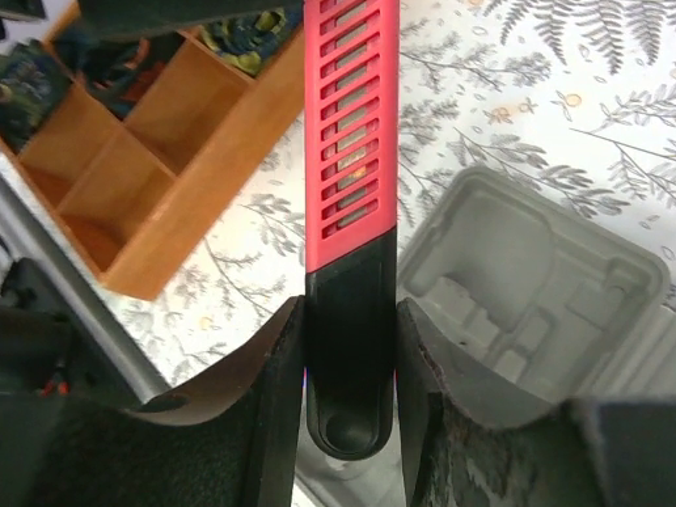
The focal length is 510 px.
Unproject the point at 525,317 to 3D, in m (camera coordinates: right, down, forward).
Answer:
(0.099, 0.034, 0.266)

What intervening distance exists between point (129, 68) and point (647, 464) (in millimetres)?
438

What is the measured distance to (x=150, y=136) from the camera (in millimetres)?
402

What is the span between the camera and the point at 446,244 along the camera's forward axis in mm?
301

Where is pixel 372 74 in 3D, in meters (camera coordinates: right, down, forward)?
(0.008, -0.043, 0.121)

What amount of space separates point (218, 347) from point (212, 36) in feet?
0.719

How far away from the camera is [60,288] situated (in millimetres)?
434

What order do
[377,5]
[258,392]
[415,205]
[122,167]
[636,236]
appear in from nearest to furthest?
[258,392] < [377,5] < [636,236] < [415,205] < [122,167]

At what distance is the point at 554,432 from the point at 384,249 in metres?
0.096

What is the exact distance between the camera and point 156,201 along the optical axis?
0.413 meters

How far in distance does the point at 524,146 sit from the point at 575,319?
10.7 centimetres

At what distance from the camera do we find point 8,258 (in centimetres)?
47.6

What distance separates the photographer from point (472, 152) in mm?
315

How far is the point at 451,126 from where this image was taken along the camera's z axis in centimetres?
32.5

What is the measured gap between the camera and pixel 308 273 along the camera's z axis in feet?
0.442

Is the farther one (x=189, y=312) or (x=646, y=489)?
(x=189, y=312)

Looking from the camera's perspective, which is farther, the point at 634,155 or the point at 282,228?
the point at 282,228

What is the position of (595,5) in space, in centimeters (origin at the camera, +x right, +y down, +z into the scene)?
(15.9, -15.3, 30.7)

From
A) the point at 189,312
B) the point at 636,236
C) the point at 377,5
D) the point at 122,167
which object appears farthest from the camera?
the point at 122,167

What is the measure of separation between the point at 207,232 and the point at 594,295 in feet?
0.865

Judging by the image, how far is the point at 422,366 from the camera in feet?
0.306

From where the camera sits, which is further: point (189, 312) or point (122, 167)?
point (122, 167)
